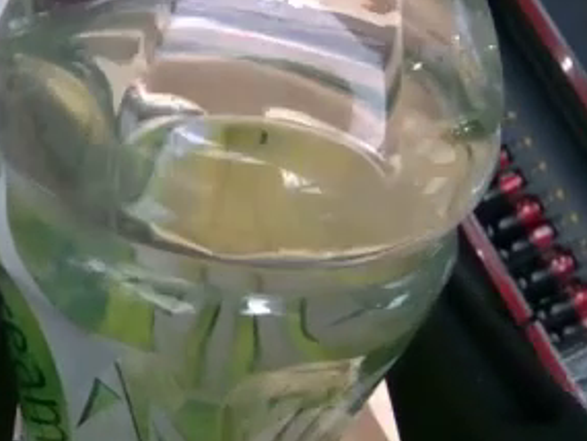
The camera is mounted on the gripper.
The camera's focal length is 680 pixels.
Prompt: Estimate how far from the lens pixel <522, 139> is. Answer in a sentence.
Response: It's about 1.90 m away.

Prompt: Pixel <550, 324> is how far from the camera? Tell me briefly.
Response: Maybe 1.85 m.

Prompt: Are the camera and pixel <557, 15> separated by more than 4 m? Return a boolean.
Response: false

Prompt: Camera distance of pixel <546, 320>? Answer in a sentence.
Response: Pixel <546, 320> sits about 1.85 m away.

